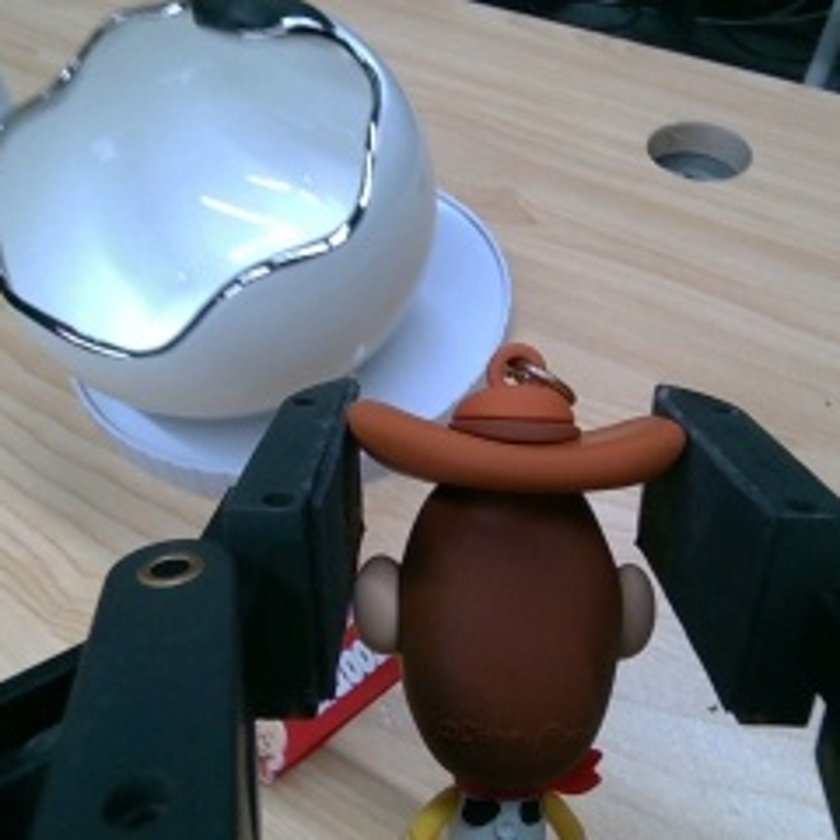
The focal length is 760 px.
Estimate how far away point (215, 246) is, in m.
0.280
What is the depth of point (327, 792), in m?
0.196
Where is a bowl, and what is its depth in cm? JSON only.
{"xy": [204, 183], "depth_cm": 27.7}
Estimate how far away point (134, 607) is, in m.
0.065
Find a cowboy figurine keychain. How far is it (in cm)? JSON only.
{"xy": [509, 614], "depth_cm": 8.5}
